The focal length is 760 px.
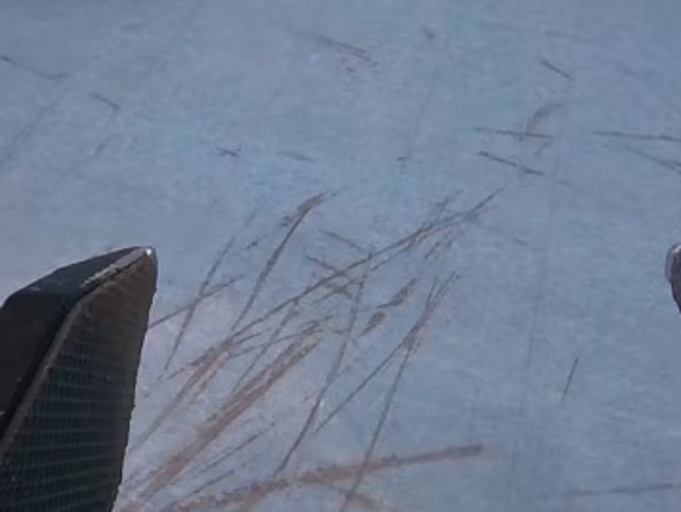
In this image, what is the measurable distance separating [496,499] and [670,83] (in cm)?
13.9

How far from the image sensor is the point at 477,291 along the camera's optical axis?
0.17 m

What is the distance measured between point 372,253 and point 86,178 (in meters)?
0.07

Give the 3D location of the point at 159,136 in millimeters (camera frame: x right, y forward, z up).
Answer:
(-47, 193, 31)

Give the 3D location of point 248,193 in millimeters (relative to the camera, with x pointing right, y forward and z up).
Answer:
(-22, 182, 15)

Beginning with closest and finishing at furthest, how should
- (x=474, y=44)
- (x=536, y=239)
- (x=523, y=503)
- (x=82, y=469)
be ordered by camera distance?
(x=82, y=469), (x=523, y=503), (x=536, y=239), (x=474, y=44)

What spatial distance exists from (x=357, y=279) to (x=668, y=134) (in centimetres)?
9.8

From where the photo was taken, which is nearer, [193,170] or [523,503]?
[523,503]

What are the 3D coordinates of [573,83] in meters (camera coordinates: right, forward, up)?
(0.067, 0.214, 0.049)

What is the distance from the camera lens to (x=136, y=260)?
96 millimetres

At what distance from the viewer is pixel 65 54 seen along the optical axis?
213 millimetres

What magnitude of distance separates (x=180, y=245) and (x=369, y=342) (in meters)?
0.05

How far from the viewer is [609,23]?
234 mm

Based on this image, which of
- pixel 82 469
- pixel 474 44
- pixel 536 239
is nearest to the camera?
pixel 82 469

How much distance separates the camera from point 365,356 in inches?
6.12

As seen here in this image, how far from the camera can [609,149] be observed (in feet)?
0.64

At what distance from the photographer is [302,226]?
0.579 ft

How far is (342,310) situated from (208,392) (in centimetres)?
3.3

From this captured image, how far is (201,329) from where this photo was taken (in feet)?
0.52

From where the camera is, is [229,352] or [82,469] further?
[229,352]

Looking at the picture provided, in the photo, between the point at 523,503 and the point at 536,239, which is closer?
the point at 523,503

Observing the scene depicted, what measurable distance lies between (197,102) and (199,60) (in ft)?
0.06

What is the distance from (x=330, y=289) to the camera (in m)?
0.17
